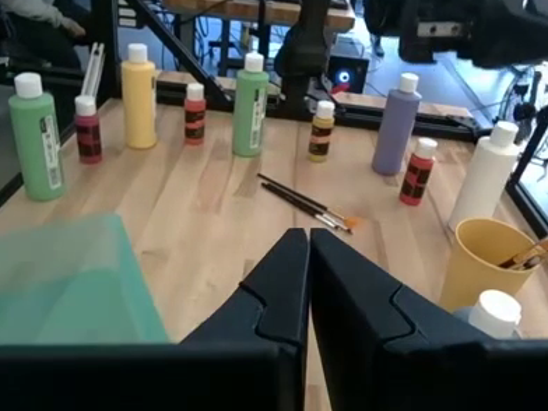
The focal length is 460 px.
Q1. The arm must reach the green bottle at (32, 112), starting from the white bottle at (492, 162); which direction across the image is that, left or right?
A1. Left.

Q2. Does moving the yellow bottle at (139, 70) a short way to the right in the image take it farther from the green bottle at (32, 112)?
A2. Yes.

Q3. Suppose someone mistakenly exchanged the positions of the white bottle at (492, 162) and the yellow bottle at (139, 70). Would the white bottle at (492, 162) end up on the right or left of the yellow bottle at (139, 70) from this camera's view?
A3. Left.

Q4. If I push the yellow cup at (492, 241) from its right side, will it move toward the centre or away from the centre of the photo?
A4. Toward the centre.

